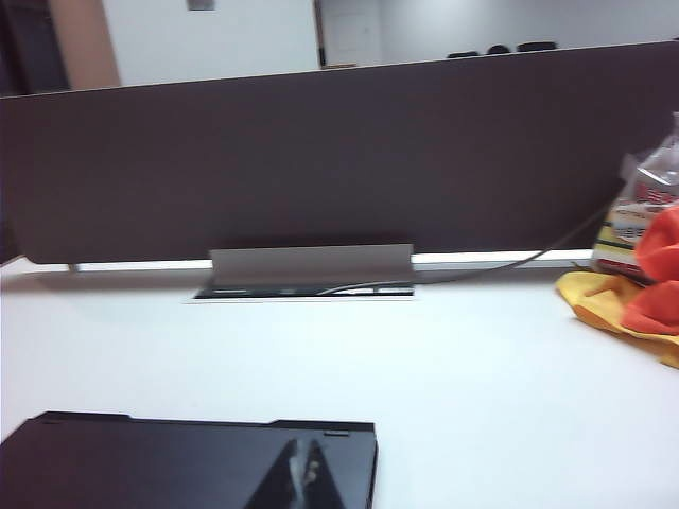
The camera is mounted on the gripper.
<question>The lid at (159, 462): less than 7.8 inches from camera? (yes/no)</question>
<answer>no</answer>
<question>Give the depth of the spot at pixel (154, 318) relative to the camera. In inches, please. Digits only.</question>
<answer>30</answer>
<question>Estimate the camera's range to the spot at pixel (272, 237). In inches, please. Digits only.</question>
<answer>35</answer>
